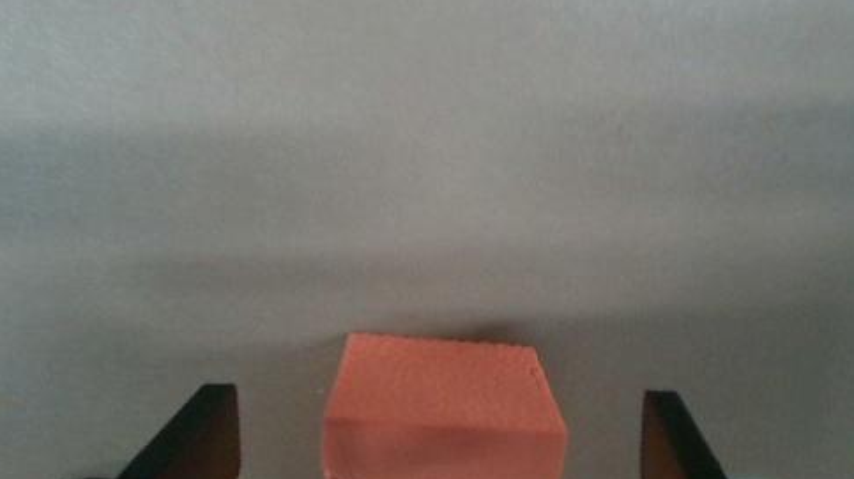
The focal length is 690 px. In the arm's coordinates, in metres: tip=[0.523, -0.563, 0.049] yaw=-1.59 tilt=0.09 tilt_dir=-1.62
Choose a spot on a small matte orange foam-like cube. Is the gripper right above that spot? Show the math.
Small matte orange foam-like cube: at (441, 463)
Going straight down, the gripper lands at: (441, 429)
Gap right in the image ≈ 0.000 m
Gap up in the image ≈ -0.004 m
Image right, in the arm's axes = (cos(yaw), sin(yaw)) = (cos(-1.59), sin(-1.59)) = (-0.019, -1.000)
Image up, in the arm's axes = (-sin(yaw), cos(yaw)) = (1.000, -0.019)
Move = gap right × image right + gap up × image up = 0.000 × (-0.019, -1.000) + (-0.004) × (1.000, -0.019) = (-0.004, 0.000) m
Target = tip + move = (0.523, -0.563) + (-0.004, 0.000) = (0.519, -0.563) m
Distance to move = √((-0.004)² + 0.000²) = 0.004 m
Lined up (within 0.02 m)? 0.004 < 0.02, so yes
